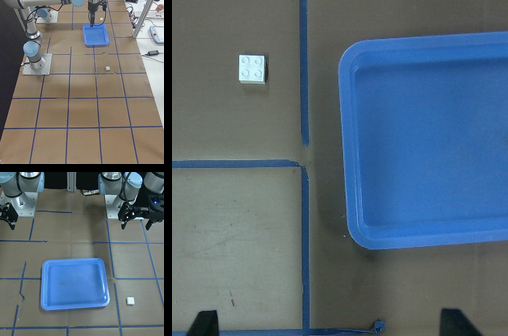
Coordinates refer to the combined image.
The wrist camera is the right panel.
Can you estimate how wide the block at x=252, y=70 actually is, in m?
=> Somewhere near 0.037 metres.
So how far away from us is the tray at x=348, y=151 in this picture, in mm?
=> The depth is 461 millimetres.
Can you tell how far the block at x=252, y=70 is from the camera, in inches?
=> Estimated at 18.6 inches.
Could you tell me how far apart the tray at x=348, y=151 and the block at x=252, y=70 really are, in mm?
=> About 163 millimetres.
